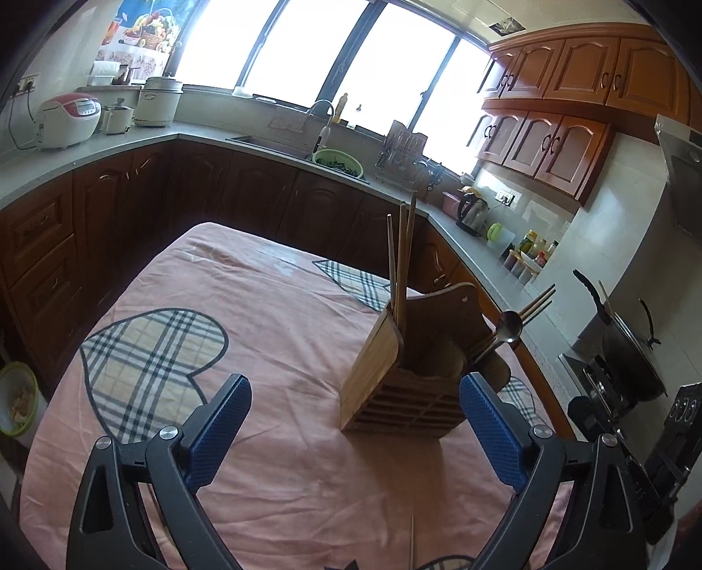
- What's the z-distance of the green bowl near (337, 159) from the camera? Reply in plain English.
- 1.49 meters or so.
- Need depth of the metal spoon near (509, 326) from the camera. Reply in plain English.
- Its depth is about 0.27 meters.
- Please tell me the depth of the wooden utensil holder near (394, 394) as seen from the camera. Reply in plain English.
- The camera is 0.24 meters from the wooden utensil holder near (394, 394).
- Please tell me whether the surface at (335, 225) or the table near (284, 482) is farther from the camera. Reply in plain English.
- It's the surface at (335, 225).
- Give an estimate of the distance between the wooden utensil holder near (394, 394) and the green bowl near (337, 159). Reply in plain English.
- About 1.58 meters, straight-line.
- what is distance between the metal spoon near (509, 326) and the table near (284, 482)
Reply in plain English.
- Best guess: 0.28 meters.
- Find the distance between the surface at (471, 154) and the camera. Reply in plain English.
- I'd estimate 1.60 meters.
